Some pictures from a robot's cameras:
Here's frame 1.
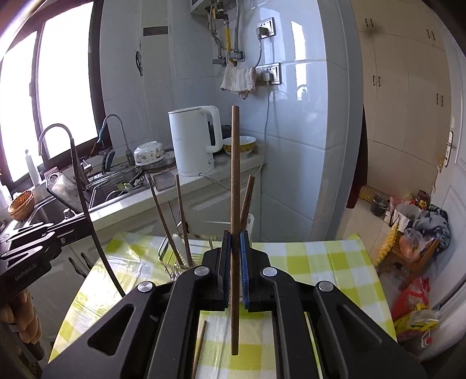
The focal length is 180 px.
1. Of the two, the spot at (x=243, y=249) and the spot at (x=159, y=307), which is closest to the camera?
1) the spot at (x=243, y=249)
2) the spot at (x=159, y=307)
2) the spot at (x=159, y=307)
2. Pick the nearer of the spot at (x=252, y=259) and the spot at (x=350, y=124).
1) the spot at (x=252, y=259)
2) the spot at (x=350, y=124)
1) the spot at (x=252, y=259)
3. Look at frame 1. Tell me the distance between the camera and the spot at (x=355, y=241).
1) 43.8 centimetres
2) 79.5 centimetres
1) 43.8 centimetres
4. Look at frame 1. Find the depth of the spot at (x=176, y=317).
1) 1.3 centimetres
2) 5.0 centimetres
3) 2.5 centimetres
2) 5.0 centimetres
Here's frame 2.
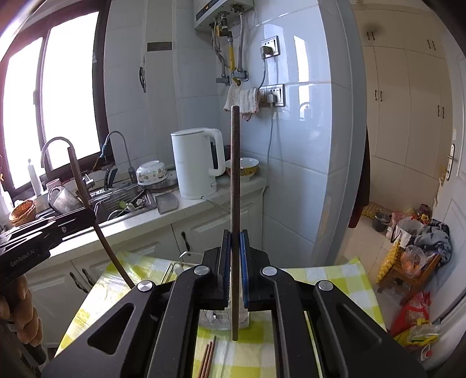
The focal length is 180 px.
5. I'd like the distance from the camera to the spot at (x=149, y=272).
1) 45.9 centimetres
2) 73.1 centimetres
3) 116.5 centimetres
1) 45.9 centimetres
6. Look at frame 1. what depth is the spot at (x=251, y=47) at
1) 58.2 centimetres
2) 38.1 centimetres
1) 58.2 centimetres
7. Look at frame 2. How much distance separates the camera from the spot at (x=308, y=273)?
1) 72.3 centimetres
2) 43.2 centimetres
2) 43.2 centimetres
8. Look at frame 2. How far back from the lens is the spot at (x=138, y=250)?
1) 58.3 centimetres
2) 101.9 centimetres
1) 58.3 centimetres
